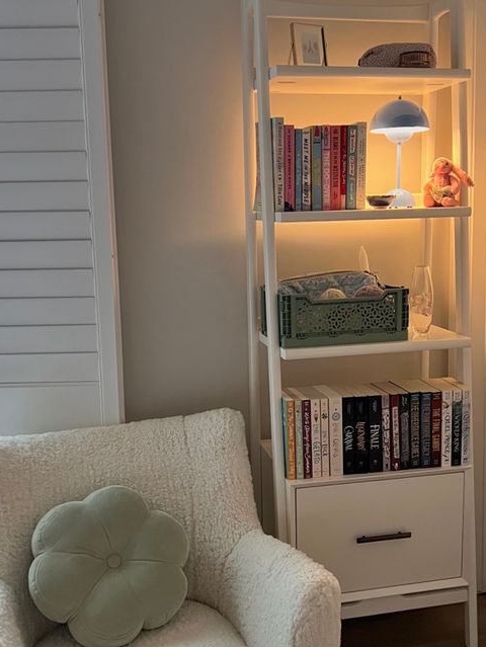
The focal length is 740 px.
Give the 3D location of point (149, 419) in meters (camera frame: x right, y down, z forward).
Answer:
(-0.27, 0.28, 2.16)

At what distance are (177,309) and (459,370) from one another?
33.5 inches

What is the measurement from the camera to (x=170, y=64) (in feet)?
6.85

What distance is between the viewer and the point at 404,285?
2337mm

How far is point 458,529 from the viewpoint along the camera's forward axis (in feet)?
6.71

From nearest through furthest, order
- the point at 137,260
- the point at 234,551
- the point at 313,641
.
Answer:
the point at 313,641
the point at 234,551
the point at 137,260

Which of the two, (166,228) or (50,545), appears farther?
(166,228)

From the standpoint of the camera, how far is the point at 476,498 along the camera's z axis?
7.70 ft

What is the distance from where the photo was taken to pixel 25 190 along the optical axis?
1945 mm

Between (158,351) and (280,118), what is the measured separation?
76 cm

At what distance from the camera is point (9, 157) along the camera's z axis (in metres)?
1.93

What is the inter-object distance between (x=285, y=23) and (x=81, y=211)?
803 mm

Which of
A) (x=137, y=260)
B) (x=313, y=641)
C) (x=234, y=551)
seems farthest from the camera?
(x=137, y=260)

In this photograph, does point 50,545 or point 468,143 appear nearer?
point 50,545

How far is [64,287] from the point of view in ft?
6.53

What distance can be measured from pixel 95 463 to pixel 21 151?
0.82m

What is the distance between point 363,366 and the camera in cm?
234

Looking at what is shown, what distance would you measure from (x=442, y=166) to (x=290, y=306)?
58 cm

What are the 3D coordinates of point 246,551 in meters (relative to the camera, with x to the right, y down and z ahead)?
(0.01, 0.54, 1.76)

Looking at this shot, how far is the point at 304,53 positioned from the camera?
2.00 meters

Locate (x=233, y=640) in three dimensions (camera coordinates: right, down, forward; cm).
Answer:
(-2, 70, 164)

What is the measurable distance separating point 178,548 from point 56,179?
3.23ft

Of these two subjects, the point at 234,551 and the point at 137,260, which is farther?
the point at 137,260
